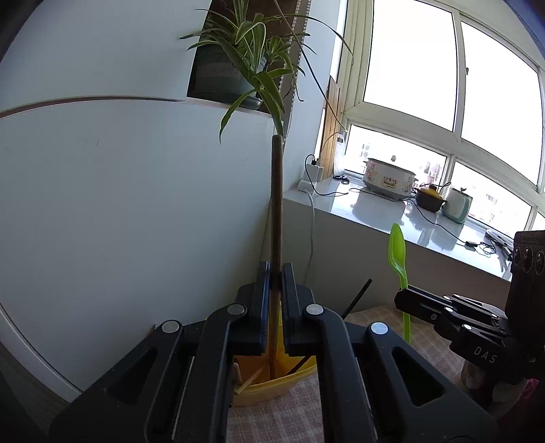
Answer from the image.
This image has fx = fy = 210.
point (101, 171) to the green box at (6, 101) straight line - No green box visible
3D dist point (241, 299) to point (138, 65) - 24.7 centimeters
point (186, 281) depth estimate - 35.9 centimeters
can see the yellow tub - Yep
